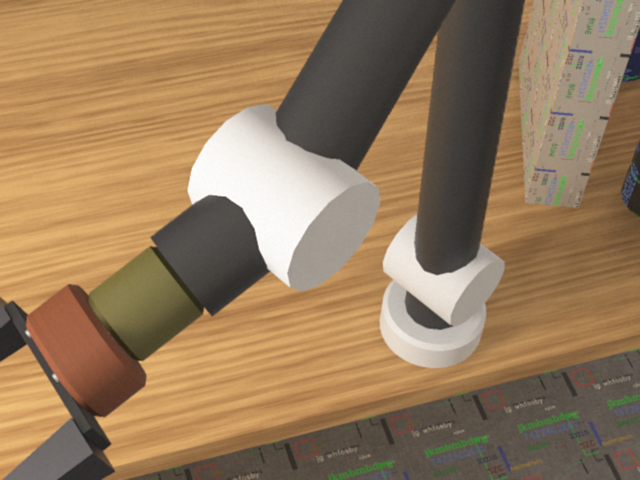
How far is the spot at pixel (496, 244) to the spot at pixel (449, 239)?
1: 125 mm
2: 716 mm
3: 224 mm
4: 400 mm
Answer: 3
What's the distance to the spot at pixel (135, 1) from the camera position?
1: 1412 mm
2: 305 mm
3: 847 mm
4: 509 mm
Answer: 1
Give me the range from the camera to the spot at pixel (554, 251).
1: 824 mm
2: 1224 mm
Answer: 2
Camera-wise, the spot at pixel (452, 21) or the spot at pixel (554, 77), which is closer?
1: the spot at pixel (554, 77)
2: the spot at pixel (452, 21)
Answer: 2
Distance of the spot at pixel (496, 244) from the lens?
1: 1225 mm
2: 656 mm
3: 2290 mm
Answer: 1
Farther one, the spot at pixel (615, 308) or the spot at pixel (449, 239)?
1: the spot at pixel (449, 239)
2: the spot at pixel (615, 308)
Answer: 2
